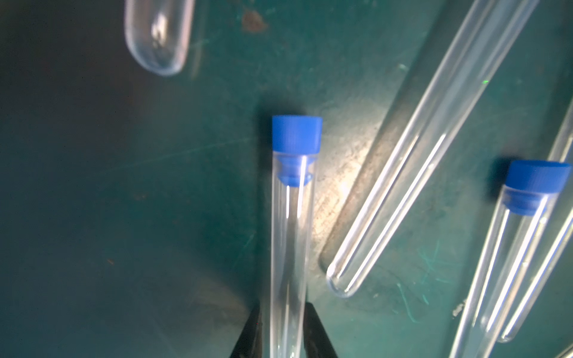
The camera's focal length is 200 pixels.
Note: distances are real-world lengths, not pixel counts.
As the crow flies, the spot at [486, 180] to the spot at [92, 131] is 15.2 cm.
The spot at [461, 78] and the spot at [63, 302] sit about 17.3 cm from each other.
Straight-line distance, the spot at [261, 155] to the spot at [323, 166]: 2.4 cm.
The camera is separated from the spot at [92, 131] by 6.3 cm.
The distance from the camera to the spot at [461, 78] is 7.2 cm.
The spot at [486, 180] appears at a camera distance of 8.8 cm.
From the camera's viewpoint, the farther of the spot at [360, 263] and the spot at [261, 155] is the spot at [360, 263].
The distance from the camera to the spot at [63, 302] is 8.0 cm.
